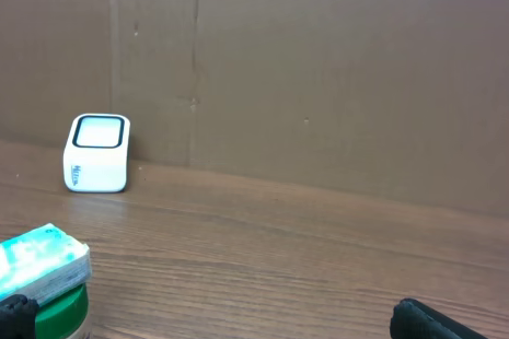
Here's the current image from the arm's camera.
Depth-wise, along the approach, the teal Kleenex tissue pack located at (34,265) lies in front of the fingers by 10 cm.
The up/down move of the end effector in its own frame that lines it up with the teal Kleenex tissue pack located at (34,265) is 6 cm down.
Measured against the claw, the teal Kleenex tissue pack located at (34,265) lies left.
